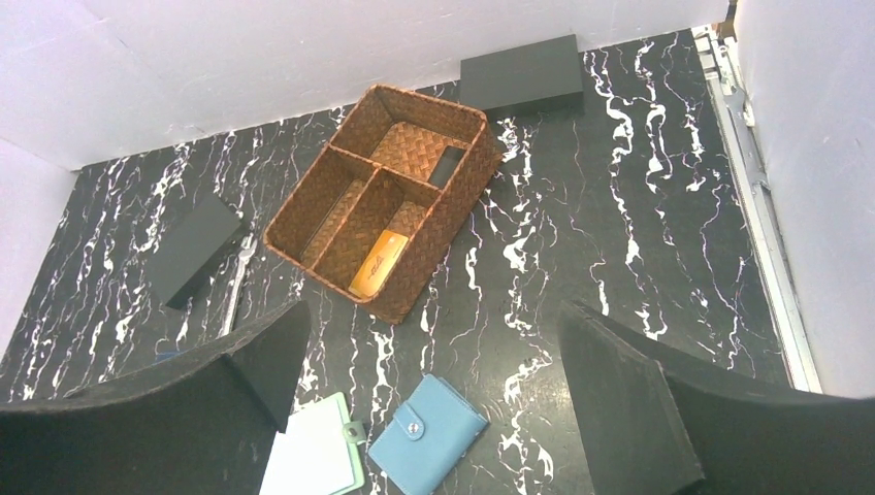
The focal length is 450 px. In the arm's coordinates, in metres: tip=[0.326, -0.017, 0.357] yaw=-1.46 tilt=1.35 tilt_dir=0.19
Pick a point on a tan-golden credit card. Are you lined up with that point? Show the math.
Tan-golden credit card: at (390, 244)
Spot straight below the gripper: (547, 418)
Error right in the picture ≈ -0.168 m
Error up in the picture ≈ 0.213 m
Picture right, in the arm's axes = (cos(yaw), sin(yaw)) = (cos(-1.46), sin(-1.46)) = (0.111, -0.994)
Picture up, in the arm's axes = (-sin(yaw), cos(yaw)) = (0.994, 0.111)
Move = error right · picture right + error up · picture up = -0.168 · (0.111, -0.994) + 0.213 · (0.994, 0.111) = (0.193, 0.191) m
New position = tip + move = (0.326, -0.017) + (0.193, 0.191) = (0.519, 0.174) m
Length of the move = √(0.193² + 0.191²) = 0.272 m
Lined up (within 0.02 m)? 0.272 ≥ 0.02, so no
